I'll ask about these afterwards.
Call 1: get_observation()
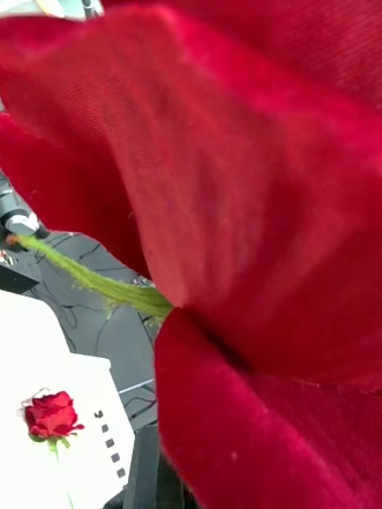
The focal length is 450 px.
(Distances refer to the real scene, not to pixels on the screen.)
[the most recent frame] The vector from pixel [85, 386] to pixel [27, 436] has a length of 6.1 inches.
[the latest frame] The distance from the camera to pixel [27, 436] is 27.8 inches.
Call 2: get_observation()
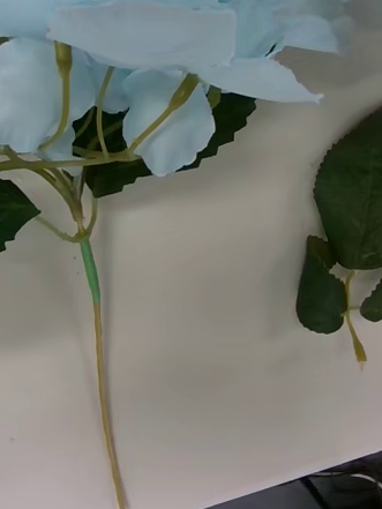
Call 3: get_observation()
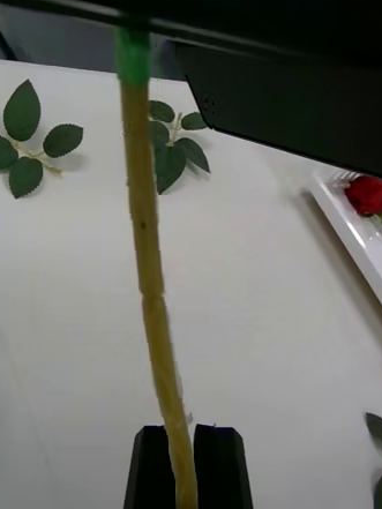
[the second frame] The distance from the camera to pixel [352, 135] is 7.6 inches.
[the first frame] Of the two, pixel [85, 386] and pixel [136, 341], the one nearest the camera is pixel [85, 386].
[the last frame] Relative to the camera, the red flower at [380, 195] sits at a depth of 28.5 inches.
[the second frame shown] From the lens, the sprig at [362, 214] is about 7.6 inches away.
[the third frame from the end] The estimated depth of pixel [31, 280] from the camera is 102.1 inches.
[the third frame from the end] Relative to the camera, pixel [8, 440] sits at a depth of 25.8 inches.
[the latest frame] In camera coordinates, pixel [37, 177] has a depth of 16.1 inches.
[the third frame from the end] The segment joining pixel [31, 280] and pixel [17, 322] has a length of 71.4 inches.
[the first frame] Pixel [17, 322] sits 34.4 inches from the camera.
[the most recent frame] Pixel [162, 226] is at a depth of 18.9 inches.
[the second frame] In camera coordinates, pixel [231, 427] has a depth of 10.0 inches.
